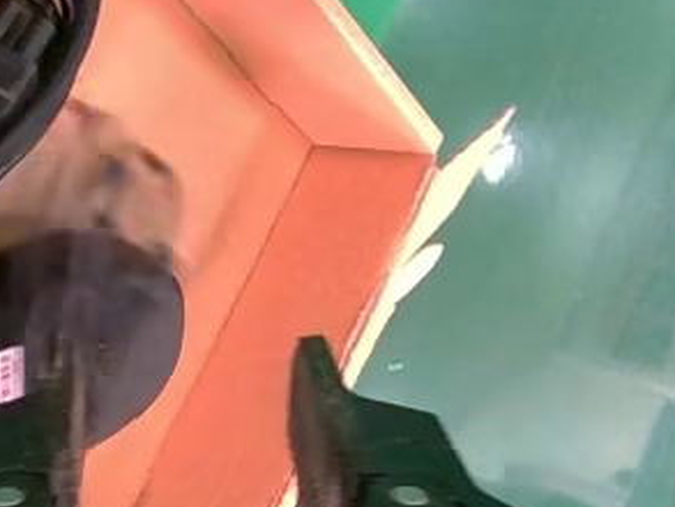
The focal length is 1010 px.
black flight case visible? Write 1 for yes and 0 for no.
0
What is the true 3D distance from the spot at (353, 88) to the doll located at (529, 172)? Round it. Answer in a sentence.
This image doesn't seem to have a doll in it.
depth from camera for the box located at (224, 455)
No need to be exact. Tell me briefly.
335 mm from the camera.
